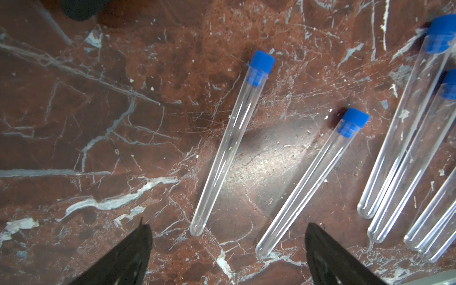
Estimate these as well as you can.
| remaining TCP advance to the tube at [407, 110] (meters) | 0.070 |
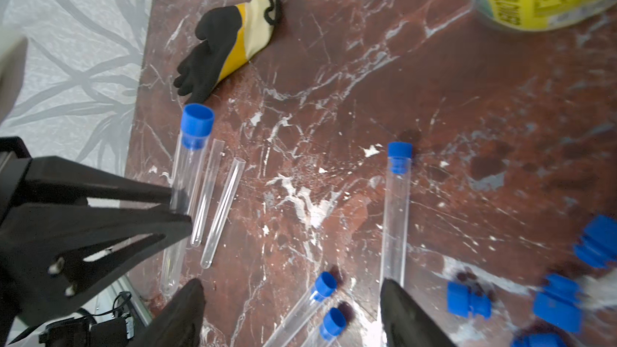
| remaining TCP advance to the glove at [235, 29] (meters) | 0.309 |
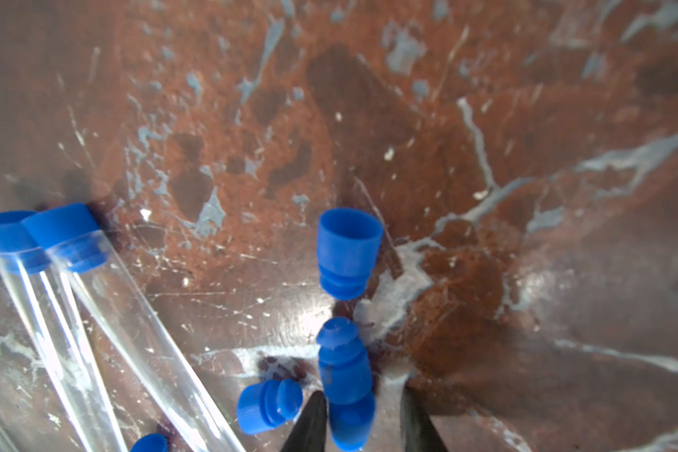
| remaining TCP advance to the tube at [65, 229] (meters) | 0.019 |
